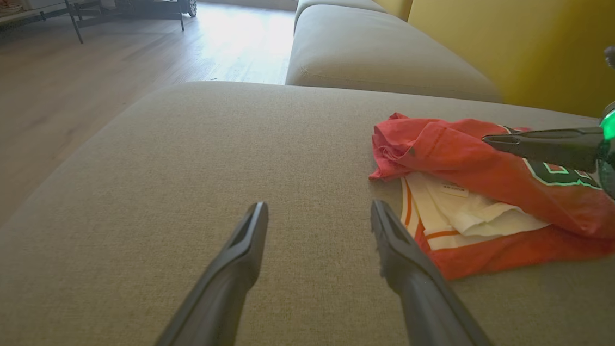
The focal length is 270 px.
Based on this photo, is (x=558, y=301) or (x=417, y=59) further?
(x=417, y=59)

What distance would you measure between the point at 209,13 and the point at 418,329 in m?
3.353

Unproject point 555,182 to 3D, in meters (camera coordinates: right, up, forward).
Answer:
(0.226, -0.009, 0.227)

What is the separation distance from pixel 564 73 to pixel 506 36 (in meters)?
0.202

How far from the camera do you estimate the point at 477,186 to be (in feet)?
0.760

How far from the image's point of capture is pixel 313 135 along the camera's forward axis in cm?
32.0

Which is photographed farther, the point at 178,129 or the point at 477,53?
the point at 477,53

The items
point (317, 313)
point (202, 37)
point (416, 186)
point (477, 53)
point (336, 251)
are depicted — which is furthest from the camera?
point (202, 37)

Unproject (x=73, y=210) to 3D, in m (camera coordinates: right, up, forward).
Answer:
(-0.200, -0.032, 0.228)

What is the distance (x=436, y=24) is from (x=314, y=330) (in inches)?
52.16

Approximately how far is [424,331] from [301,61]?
0.714 meters

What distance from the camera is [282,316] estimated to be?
0.571 ft

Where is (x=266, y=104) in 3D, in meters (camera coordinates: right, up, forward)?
(-0.058, 0.099, 0.385)

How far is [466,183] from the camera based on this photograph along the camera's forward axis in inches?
9.24

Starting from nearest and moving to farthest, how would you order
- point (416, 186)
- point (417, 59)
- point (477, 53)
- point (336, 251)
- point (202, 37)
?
point (336, 251) < point (416, 186) < point (417, 59) < point (477, 53) < point (202, 37)

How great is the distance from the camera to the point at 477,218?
0.668 feet

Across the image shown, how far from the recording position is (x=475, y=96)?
2.192 feet

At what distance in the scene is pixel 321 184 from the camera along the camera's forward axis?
0.840 ft

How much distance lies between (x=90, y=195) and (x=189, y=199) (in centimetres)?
9.4

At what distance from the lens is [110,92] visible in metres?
1.278

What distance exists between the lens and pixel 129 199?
236mm

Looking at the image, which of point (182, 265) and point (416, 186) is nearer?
point (182, 265)

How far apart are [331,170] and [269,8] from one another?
358.9cm
